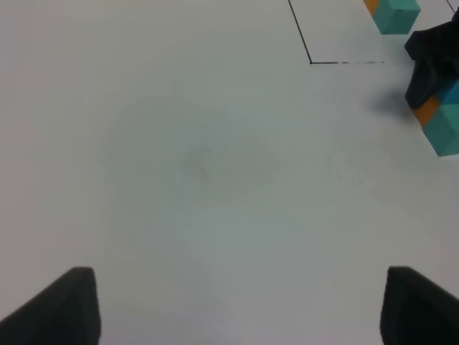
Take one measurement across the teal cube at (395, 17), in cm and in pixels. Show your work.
Real size: about 5.6 cm
Endpoints: (372, 17), (417, 17)
Size in the image = 417 - 372 = 45 px
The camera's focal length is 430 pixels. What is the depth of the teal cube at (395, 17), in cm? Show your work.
Distance = focal length * real size / size in the image = 430 * 5.6 / 45 = 53.5 cm
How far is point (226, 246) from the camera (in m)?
0.38
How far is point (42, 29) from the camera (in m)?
0.51
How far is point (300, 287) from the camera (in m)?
0.37
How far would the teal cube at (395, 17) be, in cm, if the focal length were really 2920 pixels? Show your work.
Distance = focal length * real size / size in the image = 2920 * 5.6 / 45 = 363.4 cm
